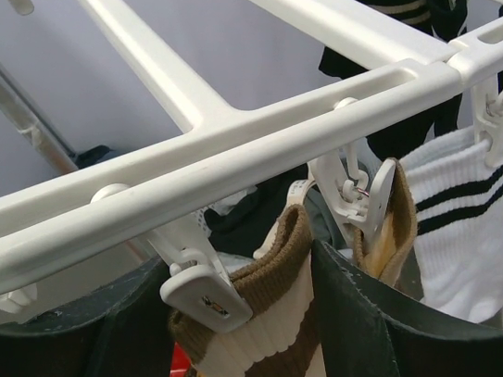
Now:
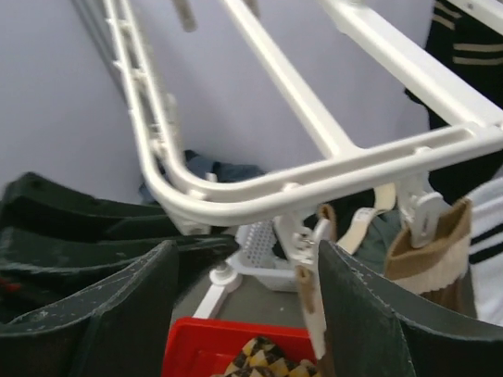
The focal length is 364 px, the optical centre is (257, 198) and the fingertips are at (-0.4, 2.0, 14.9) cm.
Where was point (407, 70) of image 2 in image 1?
[305, 11]
